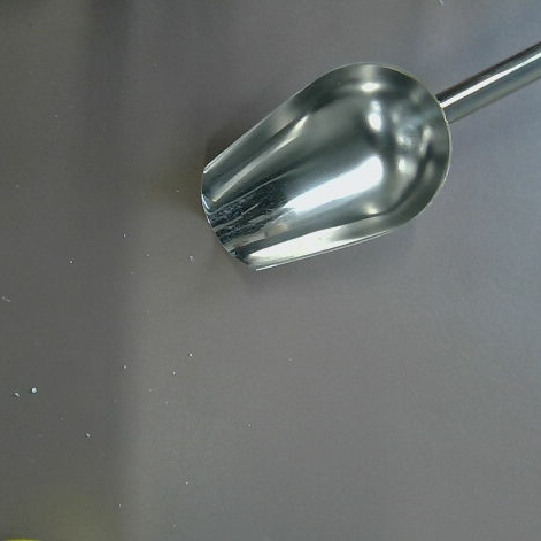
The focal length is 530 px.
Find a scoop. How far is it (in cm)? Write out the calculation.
Pixel: (332, 180)
Edges: (359, 63), (443, 181)
Size in the image = √((443 - 359)² + (181 - 63)²) = 145 px
Physical size ≈ 8.2 cm
Depth = focal length × physical size / size in the image = 530 × 8.2 / 145 = 30.0 cm
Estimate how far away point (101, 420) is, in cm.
34.4
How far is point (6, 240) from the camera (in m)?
0.330
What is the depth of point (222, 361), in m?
0.346
